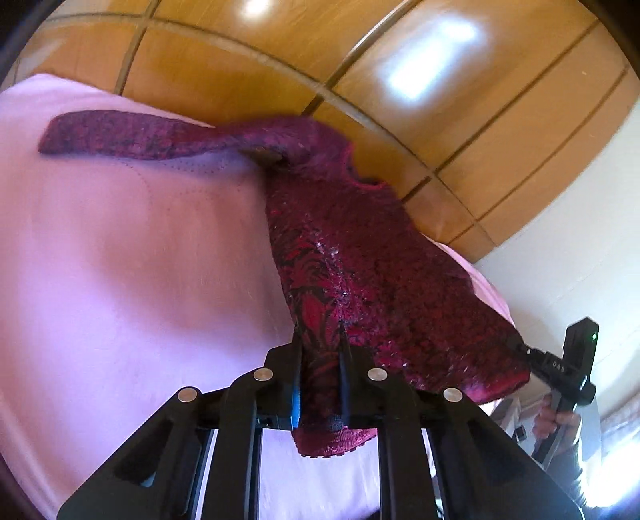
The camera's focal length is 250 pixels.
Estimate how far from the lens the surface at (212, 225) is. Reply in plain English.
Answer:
Along the camera's viewing axis, the surface at (212, 225) is 23.0 cm out.
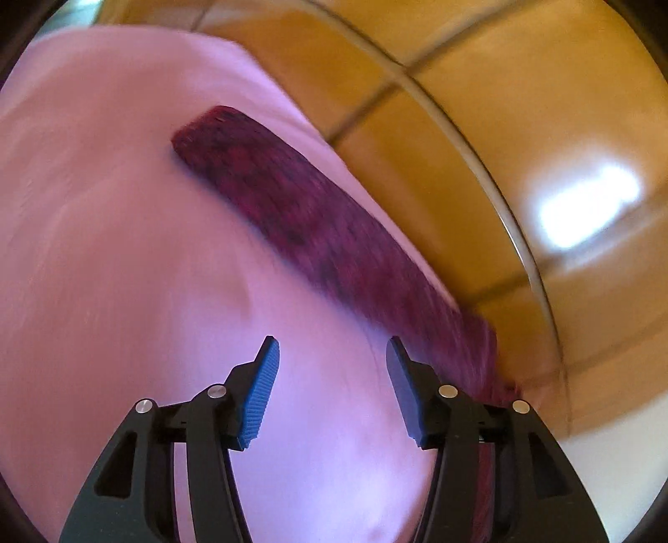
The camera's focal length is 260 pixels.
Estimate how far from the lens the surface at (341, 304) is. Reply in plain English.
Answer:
Along the camera's viewing axis, the surface at (341, 304) is 21.3 cm out.
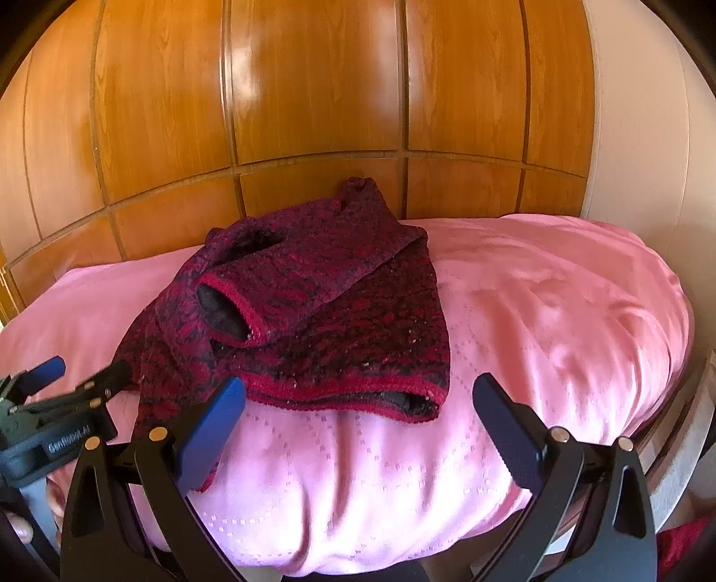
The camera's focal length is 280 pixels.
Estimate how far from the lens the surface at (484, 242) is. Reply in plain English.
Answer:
Along the camera's viewing axis, the surface at (484, 242) is 48.2 cm out.
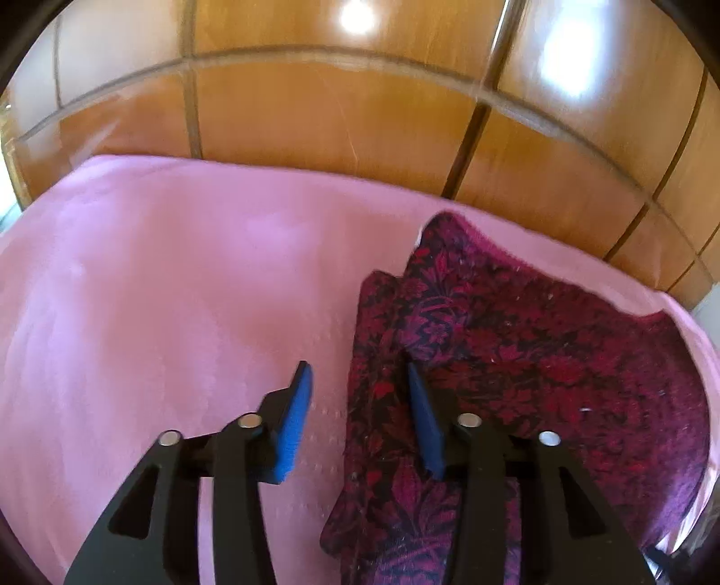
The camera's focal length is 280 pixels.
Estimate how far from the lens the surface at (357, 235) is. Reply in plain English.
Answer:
Along the camera's viewing axis, the surface at (357, 235) is 26.7 cm out.
